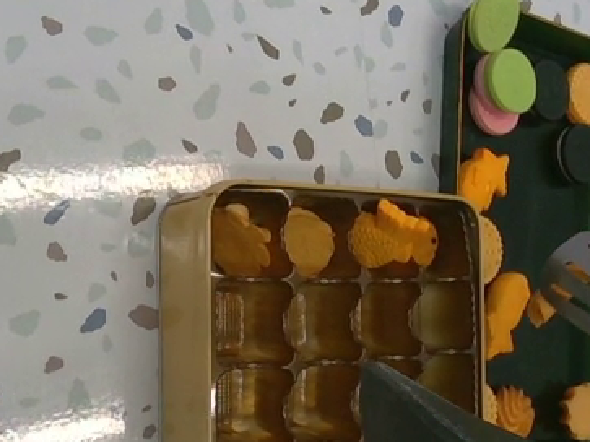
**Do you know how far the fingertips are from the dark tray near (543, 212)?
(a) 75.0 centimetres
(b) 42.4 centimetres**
b

